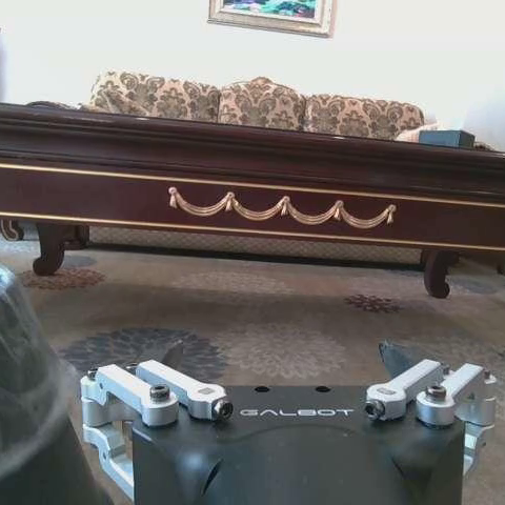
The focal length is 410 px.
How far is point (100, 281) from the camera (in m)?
1.472
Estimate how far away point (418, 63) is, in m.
2.773
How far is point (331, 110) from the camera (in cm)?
249.8
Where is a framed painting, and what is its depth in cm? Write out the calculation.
Pixel: (299, 16)
Edge pixels: (209, 18), (331, 18)
Size in pixels = 331 - 209 = 122 px
Physical size ≈ 79.1 cm
Distance = focal length * physical size / size in pixels = 410 * 79.1 / 122 = 265.8 cm
